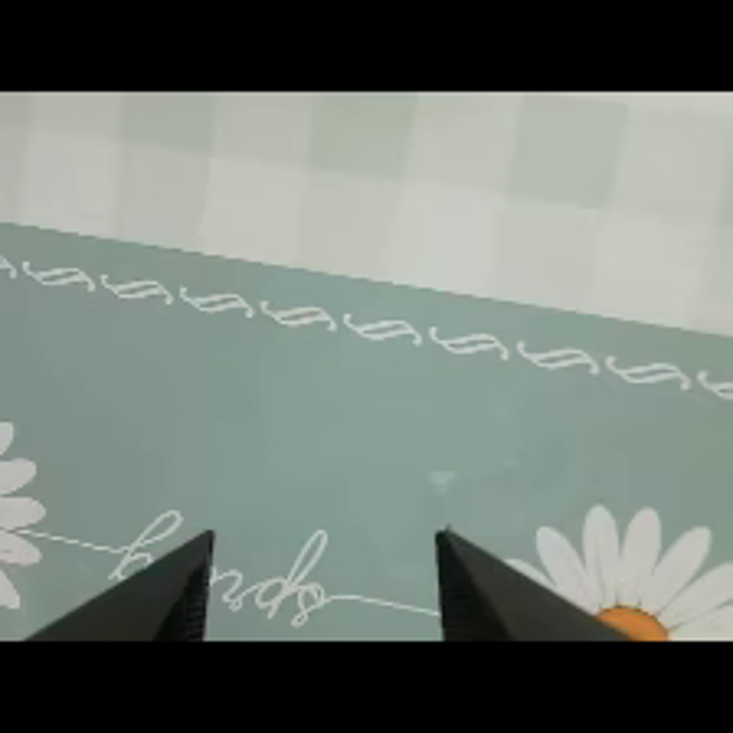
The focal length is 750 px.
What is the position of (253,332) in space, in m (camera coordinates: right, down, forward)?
(-0.027, -0.032, 0.314)

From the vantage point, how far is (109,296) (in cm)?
32.1

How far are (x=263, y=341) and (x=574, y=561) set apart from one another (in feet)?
0.514

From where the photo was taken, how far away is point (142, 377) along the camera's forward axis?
1.063ft

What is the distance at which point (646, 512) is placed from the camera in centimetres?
30.1

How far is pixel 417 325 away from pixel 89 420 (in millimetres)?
148

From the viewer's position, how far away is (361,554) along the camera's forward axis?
0.321 meters

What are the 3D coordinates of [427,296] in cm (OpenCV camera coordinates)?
(4.4, -4.5, 30.2)

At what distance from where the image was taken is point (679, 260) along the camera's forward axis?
28.7cm

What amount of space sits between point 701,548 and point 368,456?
0.137m

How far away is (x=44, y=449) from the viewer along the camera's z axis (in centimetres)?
33.5

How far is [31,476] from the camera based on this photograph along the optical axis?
337mm

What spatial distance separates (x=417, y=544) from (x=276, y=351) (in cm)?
10.1

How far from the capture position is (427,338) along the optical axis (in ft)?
0.999

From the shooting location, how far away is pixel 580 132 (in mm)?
286

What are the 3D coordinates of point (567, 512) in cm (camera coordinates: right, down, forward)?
(10.2, 4.2, 30.5)

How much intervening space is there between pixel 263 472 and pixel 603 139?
189mm

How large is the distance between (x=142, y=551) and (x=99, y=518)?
0.024 m
